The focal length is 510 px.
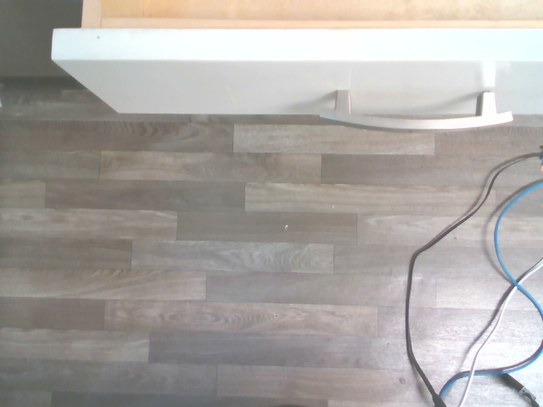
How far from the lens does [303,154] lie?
1.123m

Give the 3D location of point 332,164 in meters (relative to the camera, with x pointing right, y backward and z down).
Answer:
(0.129, -1.119, -0.076)

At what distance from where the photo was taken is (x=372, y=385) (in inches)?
42.68

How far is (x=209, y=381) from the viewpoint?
109.8cm

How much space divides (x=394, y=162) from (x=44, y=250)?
2.571 feet

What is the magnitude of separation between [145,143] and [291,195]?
13.45 inches

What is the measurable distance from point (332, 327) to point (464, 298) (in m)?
0.284

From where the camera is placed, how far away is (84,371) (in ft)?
3.640

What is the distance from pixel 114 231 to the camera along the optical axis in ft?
3.699

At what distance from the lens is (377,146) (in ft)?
3.666

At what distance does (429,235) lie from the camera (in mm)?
1102

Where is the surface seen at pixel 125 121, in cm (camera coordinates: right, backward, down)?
(-32.5, -114.3, -17.3)

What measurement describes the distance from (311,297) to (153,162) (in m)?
0.454

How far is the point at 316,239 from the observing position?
111.0cm

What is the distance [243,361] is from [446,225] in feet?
1.712

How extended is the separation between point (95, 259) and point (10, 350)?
0.265m

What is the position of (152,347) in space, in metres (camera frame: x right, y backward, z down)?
(-0.258, -1.107, 0.316)

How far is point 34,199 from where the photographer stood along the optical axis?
1.140 metres
